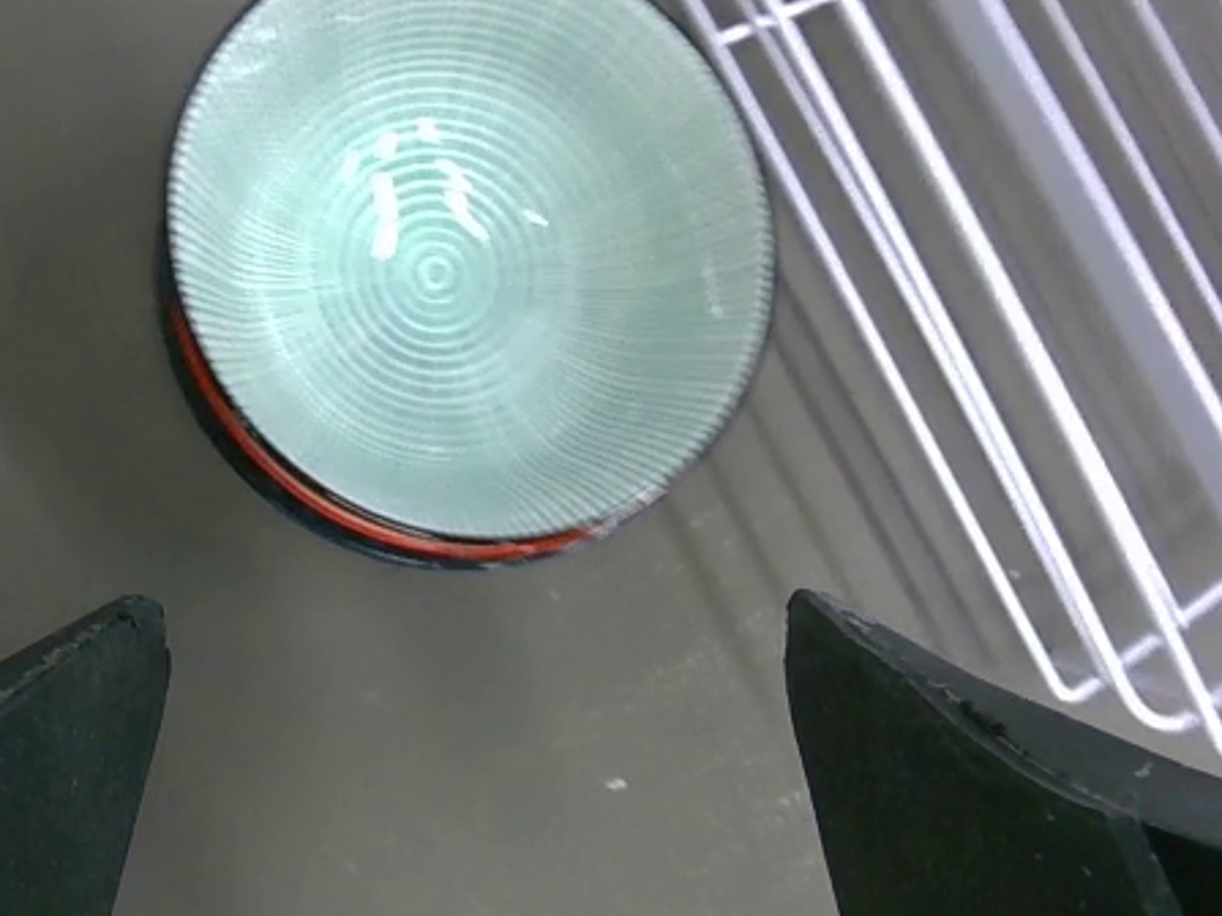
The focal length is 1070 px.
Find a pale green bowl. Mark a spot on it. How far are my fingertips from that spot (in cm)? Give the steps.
Where the fingertips would meet: pixel (470, 621), depth ≈ 14.9 cm
Pale green bowl: pixel (470, 216), depth ≈ 21.9 cm
Forward = object depth - fingertip depth = 21.9 - 14.9 = 7.0 cm
Right of the fingertips ≈ 0.0 cm
Down from the fingertips ≈ -7.4 cm
Total distance = √(forward² + right² + down²) = √(7.0² + 0.0² + (-7.4)²) = 10.2 cm
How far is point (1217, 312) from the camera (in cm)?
30.9
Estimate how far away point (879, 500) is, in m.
0.290
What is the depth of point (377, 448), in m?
0.203
